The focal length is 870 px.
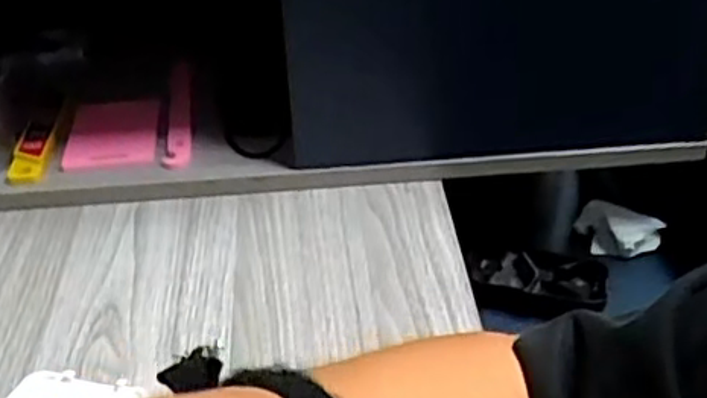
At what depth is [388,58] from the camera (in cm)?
59.9

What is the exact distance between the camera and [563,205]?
71.0cm

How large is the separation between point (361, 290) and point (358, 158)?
4.87 inches

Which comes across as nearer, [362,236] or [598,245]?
[362,236]

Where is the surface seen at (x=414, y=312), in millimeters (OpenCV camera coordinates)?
(37, 69, 535)

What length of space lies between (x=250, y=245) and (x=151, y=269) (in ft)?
0.22

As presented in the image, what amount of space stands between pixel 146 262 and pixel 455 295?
20.7 centimetres

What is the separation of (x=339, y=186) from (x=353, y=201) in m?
0.02

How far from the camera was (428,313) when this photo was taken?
0.54m

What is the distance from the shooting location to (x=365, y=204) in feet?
2.07

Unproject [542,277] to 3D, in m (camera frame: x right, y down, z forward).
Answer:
(0.149, 0.062, 0.691)

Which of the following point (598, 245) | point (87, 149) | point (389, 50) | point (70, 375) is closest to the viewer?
point (70, 375)

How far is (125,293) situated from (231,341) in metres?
0.08

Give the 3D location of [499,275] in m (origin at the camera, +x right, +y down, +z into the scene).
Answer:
(0.117, 0.061, 0.699)

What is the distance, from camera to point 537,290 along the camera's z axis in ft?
2.27

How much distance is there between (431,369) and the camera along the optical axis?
359mm

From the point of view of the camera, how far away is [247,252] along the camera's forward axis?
587mm

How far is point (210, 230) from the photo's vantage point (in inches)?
24.00

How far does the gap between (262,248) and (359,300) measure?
3.35 inches

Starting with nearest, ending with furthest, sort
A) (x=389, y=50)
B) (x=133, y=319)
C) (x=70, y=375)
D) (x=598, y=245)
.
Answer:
(x=70, y=375) < (x=133, y=319) < (x=389, y=50) < (x=598, y=245)

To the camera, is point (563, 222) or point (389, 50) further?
point (563, 222)

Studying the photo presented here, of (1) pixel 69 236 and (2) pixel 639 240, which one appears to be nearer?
(1) pixel 69 236

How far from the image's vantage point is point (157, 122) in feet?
2.30
